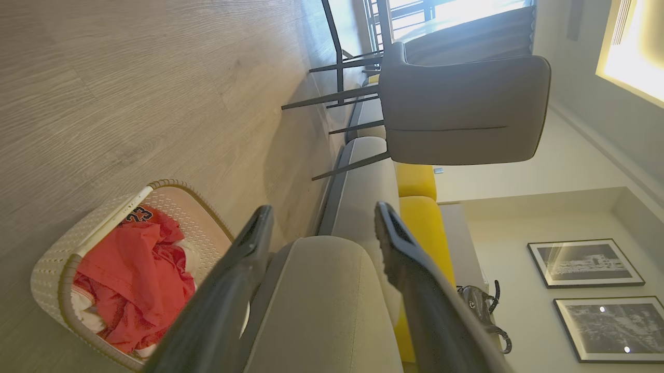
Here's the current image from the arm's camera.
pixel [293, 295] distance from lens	63.8 cm.
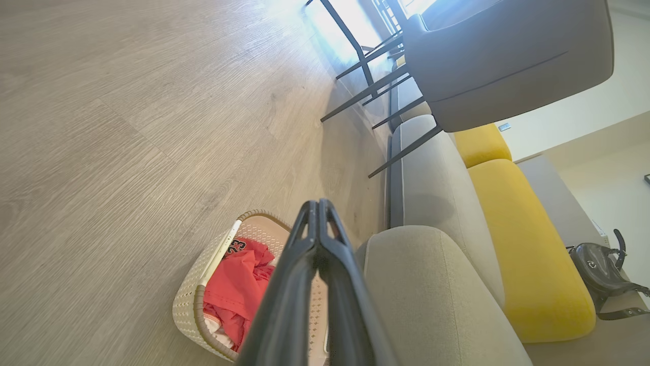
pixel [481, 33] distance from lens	77.1 cm.
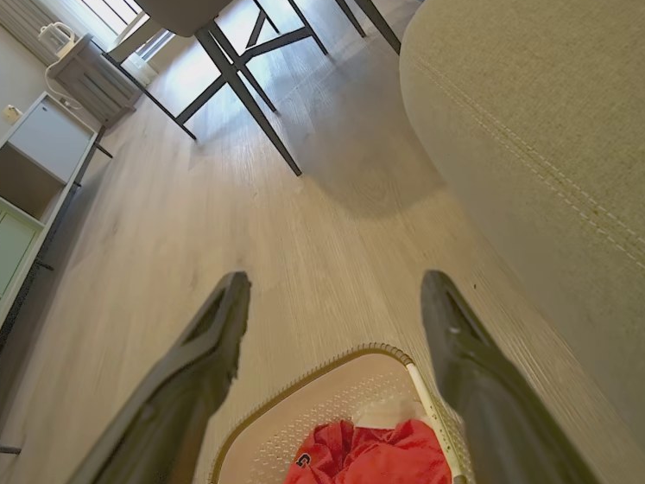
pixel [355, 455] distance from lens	52.2 cm.
